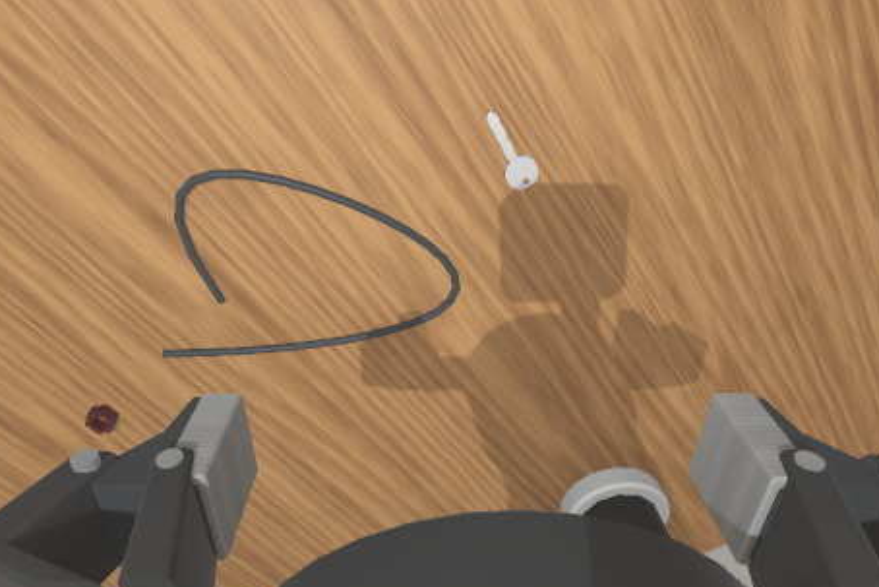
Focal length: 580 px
Tell me how far the end effector's fingertips are from the key seen at x=515, y=163. [cm] A rough figure will do. Format: JSON
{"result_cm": 27}
Straight-line distance, gripper fingertips to the nut seen at x=99, y=423 (cm)? A rough figure will do. Format: JSON
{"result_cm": 41}
How far is pixel x=666, y=212 from my fingertips (cm)? A rough figure will do. Format: JSON
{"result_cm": 31}
Side offset from my fingertips to pixel x=244, y=216 (cm)? A rough figure will do. Format: JSON Positive means right.
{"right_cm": -12}
How far away along the pointing direction is pixel x=244, y=216 from the gripper fingertips (cm)? A rough figure will do. Format: JSON
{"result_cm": 26}
